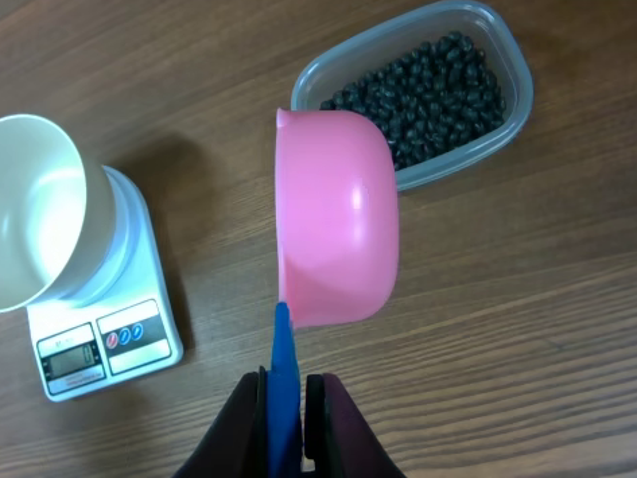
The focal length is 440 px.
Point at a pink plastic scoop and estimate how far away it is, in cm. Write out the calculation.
Location: (338, 213)
Edges: (334, 112), (340, 322)
Span in pixels = √((340 - 334)² + (322 - 112)²) = 210 px
Physical span ≈ 5.9 cm
Distance from the camera = focal length · physical span / span in pixels = 440 · 5.9 / 210 = 12.4 cm
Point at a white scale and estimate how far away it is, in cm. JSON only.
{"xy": [104, 334], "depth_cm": 40.8}
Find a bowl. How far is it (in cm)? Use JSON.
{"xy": [380, 45], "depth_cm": 32.9}
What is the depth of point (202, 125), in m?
0.44
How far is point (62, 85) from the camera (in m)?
0.50
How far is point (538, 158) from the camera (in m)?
0.34
